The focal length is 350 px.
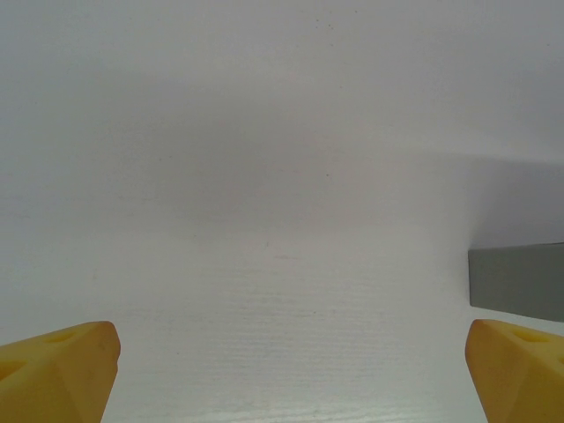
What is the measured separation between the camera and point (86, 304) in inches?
7.88

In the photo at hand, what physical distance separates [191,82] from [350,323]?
0.195 metres

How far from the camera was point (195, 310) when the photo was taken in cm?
21.1

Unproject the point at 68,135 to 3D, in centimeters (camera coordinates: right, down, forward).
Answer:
(-13.2, -4.8, 21.4)

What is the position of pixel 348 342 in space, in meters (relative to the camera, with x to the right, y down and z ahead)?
(0.046, 0.086, 0.226)

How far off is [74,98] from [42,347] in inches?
7.54

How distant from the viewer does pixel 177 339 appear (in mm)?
206

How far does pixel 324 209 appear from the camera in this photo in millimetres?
239

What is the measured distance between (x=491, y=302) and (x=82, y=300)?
257mm

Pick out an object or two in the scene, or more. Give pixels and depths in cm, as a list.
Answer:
- box [520,282]: 20.5 cm

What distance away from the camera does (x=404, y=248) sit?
0.805 feet

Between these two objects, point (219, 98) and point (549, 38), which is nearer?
point (219, 98)

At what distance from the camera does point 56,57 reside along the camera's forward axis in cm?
22.0

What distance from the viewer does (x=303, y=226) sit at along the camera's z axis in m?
0.234

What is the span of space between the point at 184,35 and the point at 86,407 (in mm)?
233

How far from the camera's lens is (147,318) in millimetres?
205

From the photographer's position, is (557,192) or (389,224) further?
(557,192)

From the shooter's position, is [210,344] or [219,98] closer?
[210,344]
